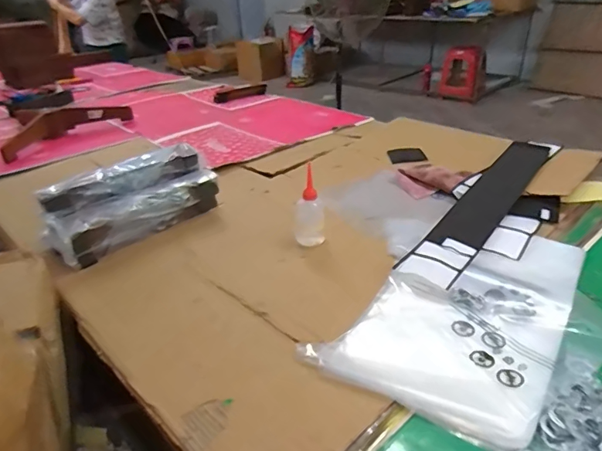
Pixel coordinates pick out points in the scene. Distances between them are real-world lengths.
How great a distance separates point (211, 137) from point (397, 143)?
0.591 metres

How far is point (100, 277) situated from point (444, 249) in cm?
66.5

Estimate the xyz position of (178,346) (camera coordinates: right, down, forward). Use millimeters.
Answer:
(-193, 191, 703)

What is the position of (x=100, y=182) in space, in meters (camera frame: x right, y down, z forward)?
(-0.416, -0.089, 0.912)

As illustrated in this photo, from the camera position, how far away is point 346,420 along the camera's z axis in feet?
1.917

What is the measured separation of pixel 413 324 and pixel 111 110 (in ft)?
4.407

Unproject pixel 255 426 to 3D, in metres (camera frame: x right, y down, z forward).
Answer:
(-0.059, 0.259, 0.576)

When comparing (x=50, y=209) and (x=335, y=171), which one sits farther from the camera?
(x=335, y=171)

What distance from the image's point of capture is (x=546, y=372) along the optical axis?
636mm

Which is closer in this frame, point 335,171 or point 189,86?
point 335,171

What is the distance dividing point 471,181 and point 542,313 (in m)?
0.411

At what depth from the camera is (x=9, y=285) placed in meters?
0.724

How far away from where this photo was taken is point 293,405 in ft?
1.975

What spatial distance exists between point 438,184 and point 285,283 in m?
0.467

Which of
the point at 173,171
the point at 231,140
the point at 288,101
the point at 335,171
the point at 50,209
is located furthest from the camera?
the point at 288,101

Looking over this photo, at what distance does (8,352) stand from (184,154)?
585 mm

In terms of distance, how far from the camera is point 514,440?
555mm

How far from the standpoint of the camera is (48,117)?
1.458m

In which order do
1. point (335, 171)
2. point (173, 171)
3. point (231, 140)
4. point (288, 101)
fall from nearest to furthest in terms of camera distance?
point (173, 171)
point (335, 171)
point (231, 140)
point (288, 101)

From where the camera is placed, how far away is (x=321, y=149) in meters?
1.301

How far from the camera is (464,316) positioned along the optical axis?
737mm

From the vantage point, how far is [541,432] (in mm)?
558

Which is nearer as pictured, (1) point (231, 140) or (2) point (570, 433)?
(2) point (570, 433)
